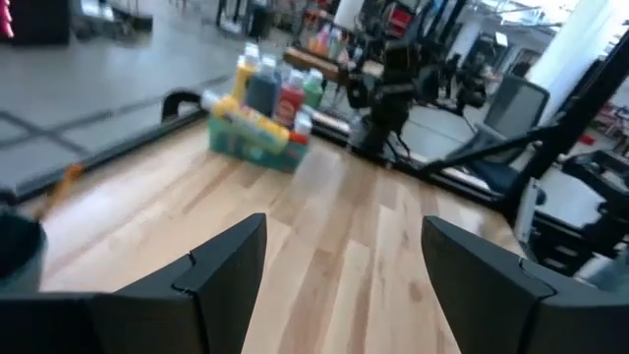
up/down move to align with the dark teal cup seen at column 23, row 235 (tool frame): Down: 2 in.
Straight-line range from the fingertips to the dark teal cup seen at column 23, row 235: 10 in.
